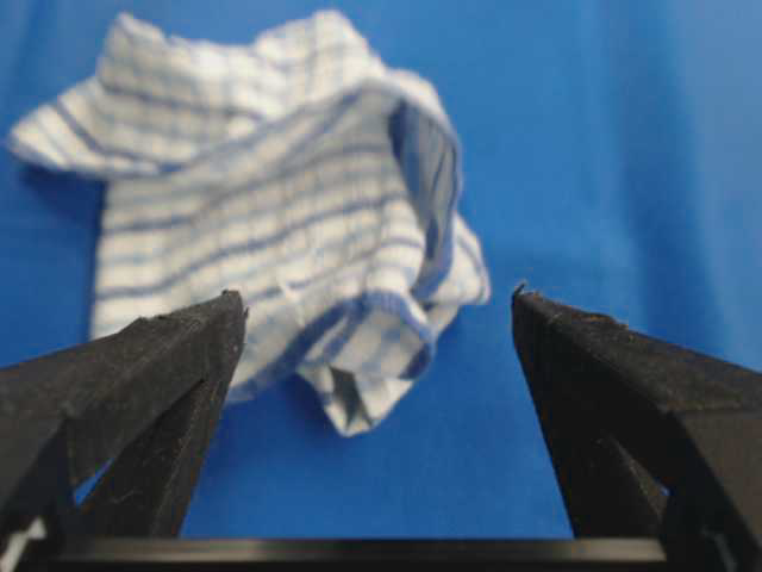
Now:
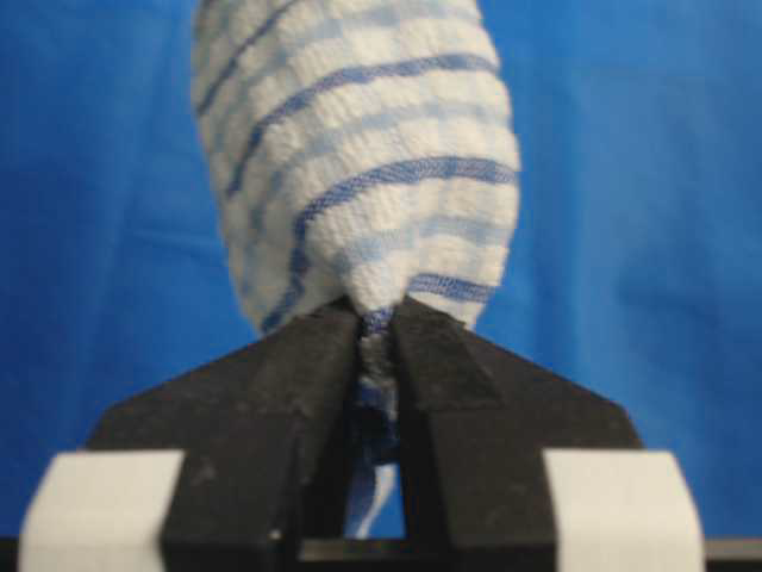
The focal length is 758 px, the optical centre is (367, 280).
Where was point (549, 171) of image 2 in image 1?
[622, 62]
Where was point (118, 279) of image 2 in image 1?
out of view
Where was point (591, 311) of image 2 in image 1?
[722, 259]
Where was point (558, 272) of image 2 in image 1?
[661, 205]
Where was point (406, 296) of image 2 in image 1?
moved
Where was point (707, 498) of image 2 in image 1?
out of view
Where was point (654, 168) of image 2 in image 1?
out of view
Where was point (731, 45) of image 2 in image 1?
out of view
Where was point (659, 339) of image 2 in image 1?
out of view
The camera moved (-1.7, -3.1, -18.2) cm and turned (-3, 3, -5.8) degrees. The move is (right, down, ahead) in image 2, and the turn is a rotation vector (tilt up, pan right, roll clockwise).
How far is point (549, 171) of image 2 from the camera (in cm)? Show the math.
Same point in image 1: (622, 62)
Lens distortion: small
Without the rotation = (622, 62) rotated by (3, -3, 5.8) degrees = (605, 48)
Disparity in y = 48 − 171 = -123 px
Pixels from centre = 48 − 280 = -232 px
Depth = (focal length × move down − pixels from centre × move ahead) / disparity = (758 × (-3.1) − (-232) × (-18.2)) / (-123) = (-2349.8 − 4222.4) / (-123) = -6572.2 / (-123) = 53.4 cm
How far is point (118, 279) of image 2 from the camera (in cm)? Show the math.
Same point in image 1: out of view, so can't triangulate
Estimated depth ≈ 48.2 cm
